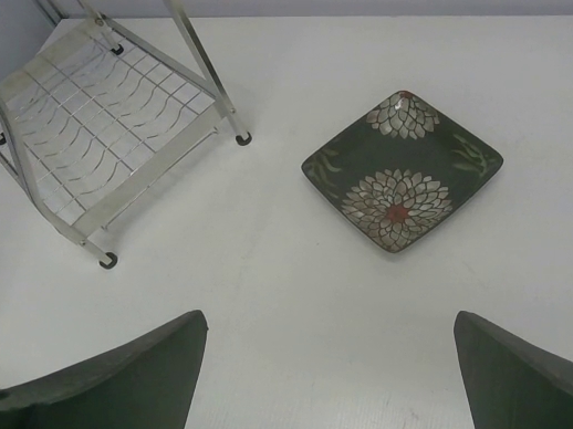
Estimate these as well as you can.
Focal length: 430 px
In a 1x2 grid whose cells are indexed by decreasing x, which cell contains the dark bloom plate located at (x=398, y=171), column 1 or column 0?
column 0
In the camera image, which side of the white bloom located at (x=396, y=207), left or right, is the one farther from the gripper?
right
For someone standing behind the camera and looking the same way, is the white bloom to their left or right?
right
